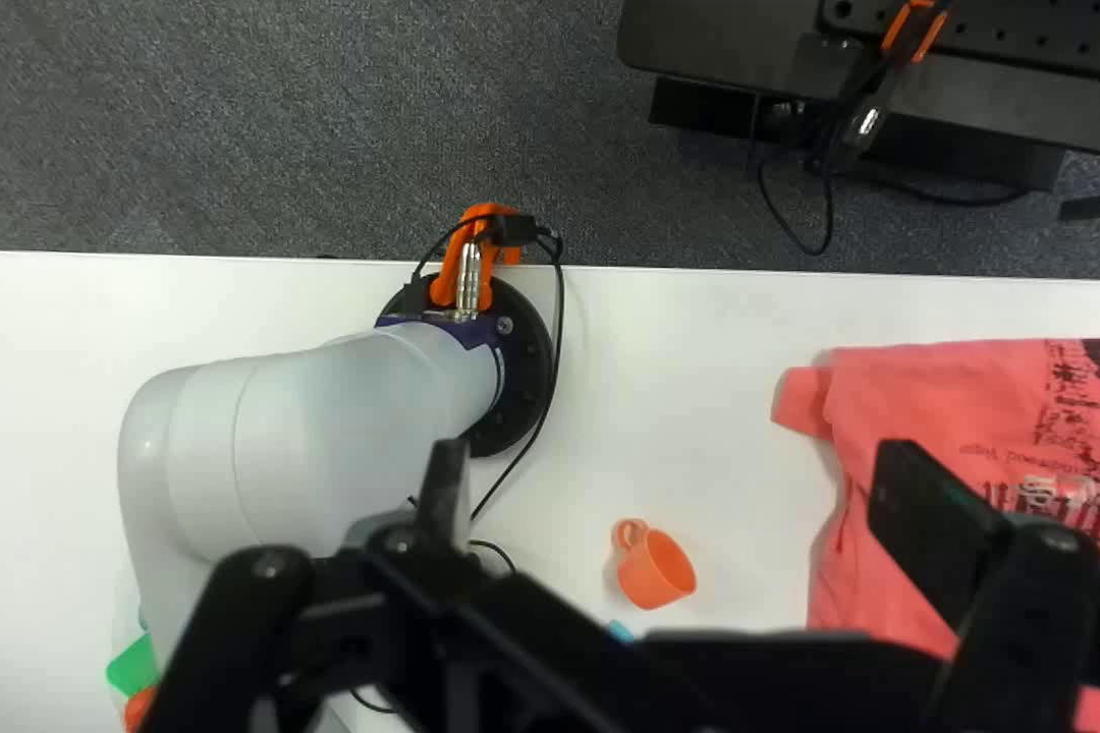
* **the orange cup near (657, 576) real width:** 6cm
